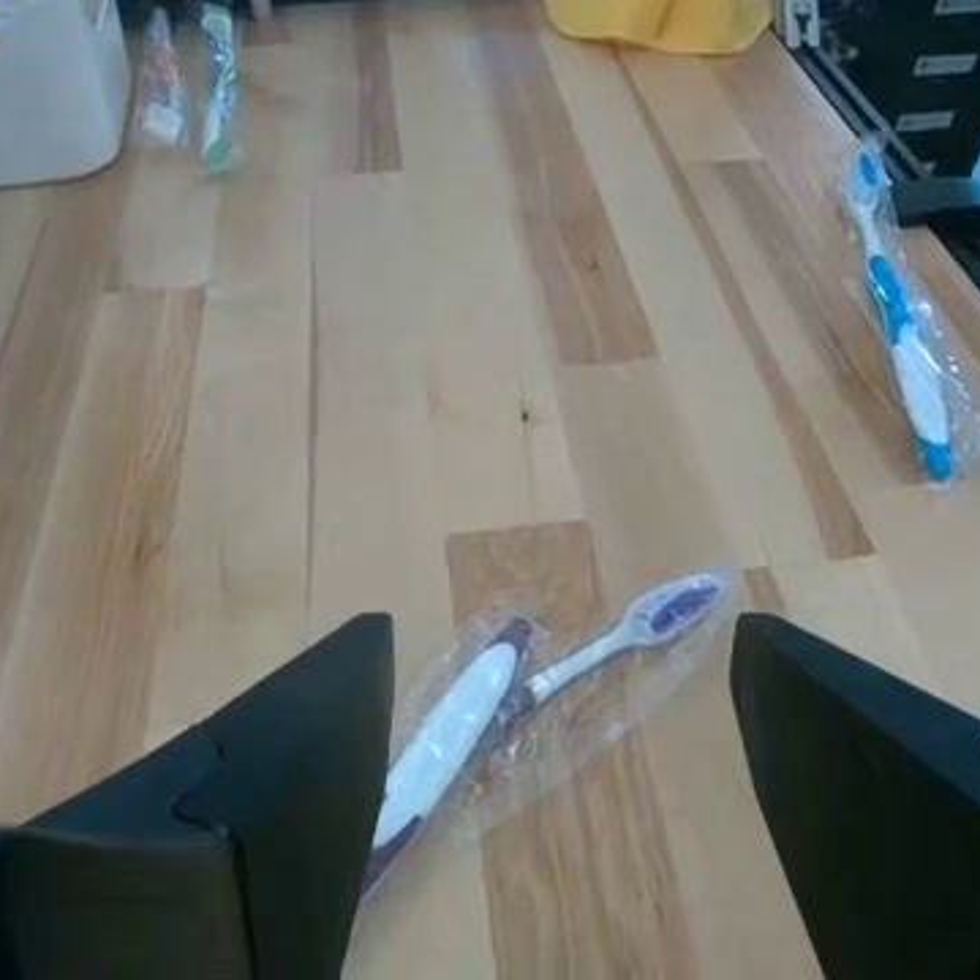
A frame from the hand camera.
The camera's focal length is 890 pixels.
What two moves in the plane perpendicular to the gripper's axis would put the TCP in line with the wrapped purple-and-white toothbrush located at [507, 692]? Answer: 0.8 centimetres left, then 7.5 centimetres down
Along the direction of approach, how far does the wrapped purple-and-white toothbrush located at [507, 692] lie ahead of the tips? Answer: approximately 11.0 centimetres
